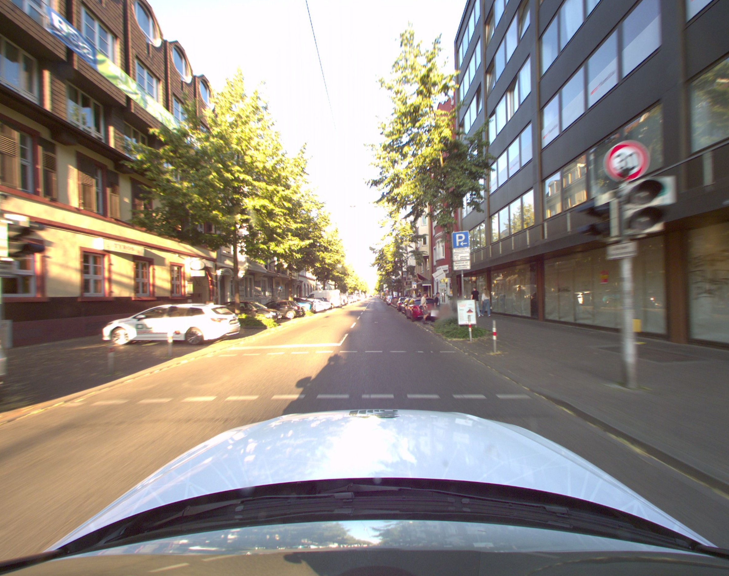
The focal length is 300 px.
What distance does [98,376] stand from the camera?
637cm

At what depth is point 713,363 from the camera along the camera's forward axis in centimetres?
535

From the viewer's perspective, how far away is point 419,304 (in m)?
16.4

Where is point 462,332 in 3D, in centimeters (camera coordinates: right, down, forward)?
(351, 157, 1058)

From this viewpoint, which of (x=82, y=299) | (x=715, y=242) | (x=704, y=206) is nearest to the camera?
(x=704, y=206)

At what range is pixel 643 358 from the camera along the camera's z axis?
6.03m

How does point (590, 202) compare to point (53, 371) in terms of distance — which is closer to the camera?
point (590, 202)

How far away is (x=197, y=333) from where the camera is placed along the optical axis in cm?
1066

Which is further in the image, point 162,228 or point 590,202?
point 162,228

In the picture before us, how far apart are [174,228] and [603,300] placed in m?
18.0

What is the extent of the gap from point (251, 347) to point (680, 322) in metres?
11.8

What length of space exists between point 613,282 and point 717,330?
3.04 m

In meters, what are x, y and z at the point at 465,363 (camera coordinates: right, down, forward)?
(2.33, 1.73, 6.79)

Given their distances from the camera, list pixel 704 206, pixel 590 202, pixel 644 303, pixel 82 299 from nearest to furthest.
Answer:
pixel 590 202, pixel 704 206, pixel 644 303, pixel 82 299

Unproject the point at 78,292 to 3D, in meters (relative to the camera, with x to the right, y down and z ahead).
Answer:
(-11.89, 0.21, 12.66)

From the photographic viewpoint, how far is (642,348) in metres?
6.84

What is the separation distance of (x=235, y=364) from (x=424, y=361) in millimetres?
4586

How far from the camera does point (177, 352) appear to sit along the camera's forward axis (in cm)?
914

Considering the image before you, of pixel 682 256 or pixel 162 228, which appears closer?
pixel 682 256

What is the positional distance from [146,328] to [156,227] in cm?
529

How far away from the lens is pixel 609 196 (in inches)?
193

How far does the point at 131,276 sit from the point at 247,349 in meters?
10.4

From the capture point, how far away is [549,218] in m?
12.8
